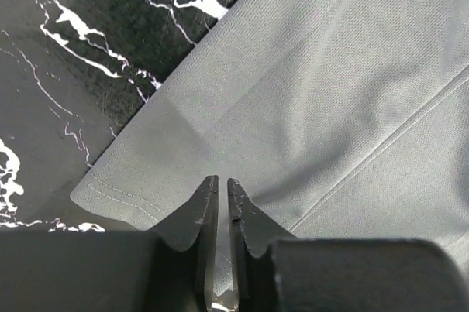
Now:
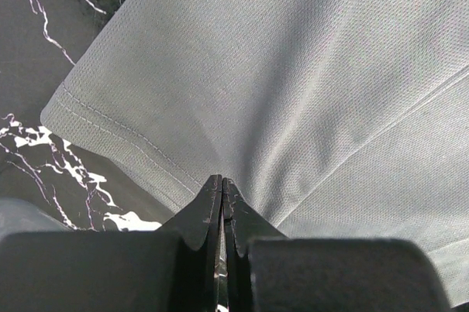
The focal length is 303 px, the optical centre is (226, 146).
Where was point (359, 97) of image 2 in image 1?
[318, 180]
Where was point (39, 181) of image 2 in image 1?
hidden
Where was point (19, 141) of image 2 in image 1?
hidden
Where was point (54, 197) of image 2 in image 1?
hidden
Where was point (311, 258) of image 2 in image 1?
on the gripper
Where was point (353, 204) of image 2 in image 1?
hidden
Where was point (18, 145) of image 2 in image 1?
hidden
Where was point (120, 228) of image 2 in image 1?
hidden
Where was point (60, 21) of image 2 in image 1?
[97, 153]
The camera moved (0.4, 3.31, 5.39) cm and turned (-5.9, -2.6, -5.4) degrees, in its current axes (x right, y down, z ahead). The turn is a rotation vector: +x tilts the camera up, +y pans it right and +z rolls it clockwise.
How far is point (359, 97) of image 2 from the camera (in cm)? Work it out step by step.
Same point in image 1: (318, 180)
Lens distortion: small
Without the rotation = (318, 180) rotated by (5.9, 2.6, 5.4) degrees = (330, 158)
Disparity in y = 158 - 97 = 61 px
Pixels from centre = 158 - 146 = 12 px
Depth = (focal length * move down - pixels from centre * move ahead) / disparity = (303 * 3.31 - 12 * 5.39) / 61 = (1002.93 - 64.68) / 61 = 938.25 / 61 = 15.4 cm
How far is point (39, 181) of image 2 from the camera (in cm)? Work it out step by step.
Same point in image 1: hidden, so can't triangulate
Estimated depth: about 17.3 cm
